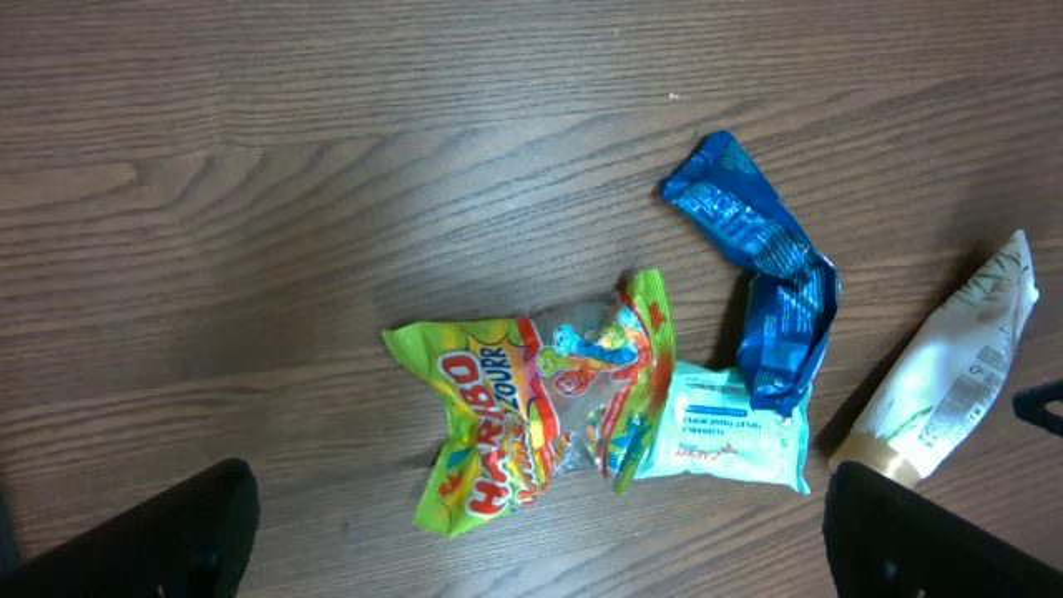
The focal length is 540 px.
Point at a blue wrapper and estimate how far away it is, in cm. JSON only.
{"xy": [718, 188], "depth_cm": 32.1}
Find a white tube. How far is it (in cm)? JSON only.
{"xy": [935, 396], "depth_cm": 35.8}
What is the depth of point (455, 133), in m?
0.317
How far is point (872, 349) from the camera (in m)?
0.391
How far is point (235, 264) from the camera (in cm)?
30.2
